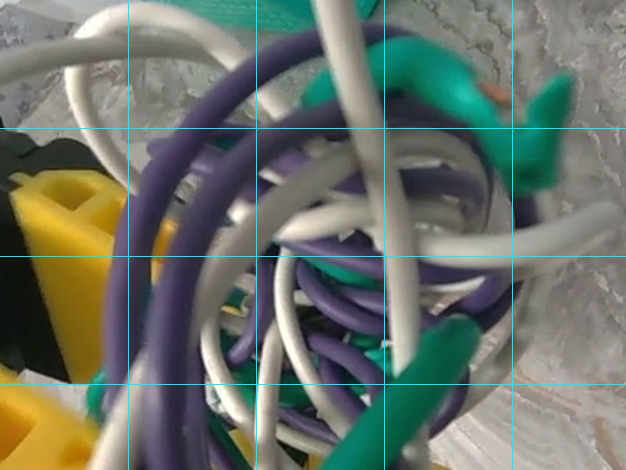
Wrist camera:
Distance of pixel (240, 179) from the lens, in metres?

Approximately 0.062 m.

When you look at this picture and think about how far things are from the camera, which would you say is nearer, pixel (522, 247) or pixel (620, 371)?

Pixel (522, 247).

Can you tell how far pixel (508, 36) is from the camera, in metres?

Approximately 0.312 m.

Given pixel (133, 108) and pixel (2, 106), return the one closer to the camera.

Pixel (133, 108).

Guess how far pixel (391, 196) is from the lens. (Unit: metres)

Approximately 0.068 m.

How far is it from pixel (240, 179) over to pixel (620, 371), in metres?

Approximately 0.207 m.

